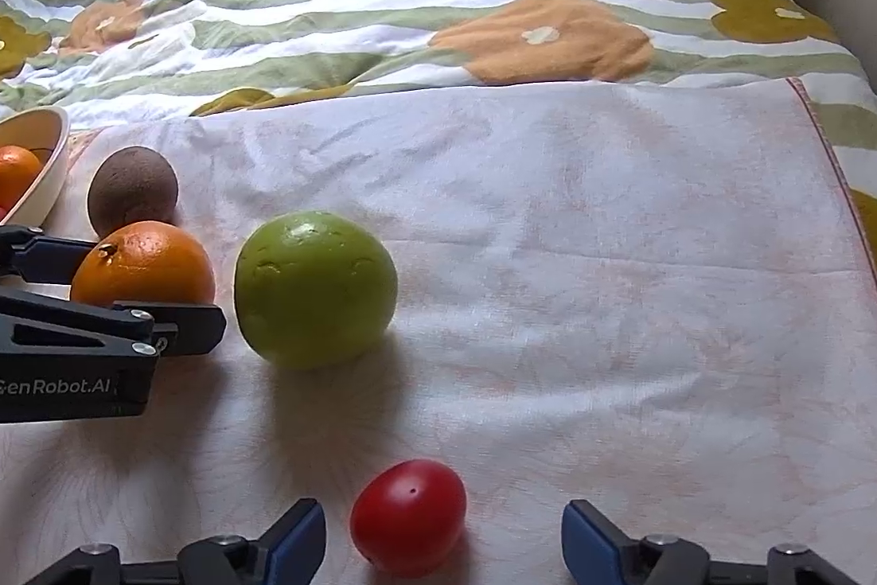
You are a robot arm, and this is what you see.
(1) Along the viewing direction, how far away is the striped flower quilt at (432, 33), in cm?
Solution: 71.7 cm or so.
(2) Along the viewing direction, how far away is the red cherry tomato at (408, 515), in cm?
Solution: 15.4 cm or so.
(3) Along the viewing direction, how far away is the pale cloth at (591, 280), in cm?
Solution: 21.7 cm or so.
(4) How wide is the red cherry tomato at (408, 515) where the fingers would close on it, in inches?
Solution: 1.4 in wide.
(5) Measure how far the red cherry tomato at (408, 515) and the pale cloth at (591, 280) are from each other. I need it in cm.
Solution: I'd say 11.7 cm.
